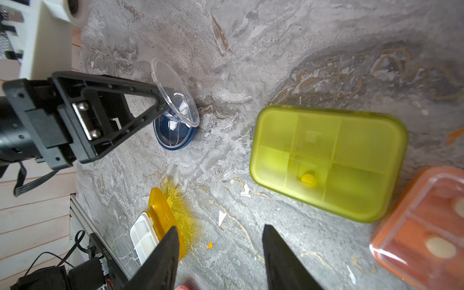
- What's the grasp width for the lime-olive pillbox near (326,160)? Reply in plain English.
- I'd put it at 6.9 centimeters.
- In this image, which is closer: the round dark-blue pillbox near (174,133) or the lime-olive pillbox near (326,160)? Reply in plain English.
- The lime-olive pillbox is in front.
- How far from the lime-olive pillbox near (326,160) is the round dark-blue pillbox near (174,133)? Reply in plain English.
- Straight line: 17.7 centimeters.
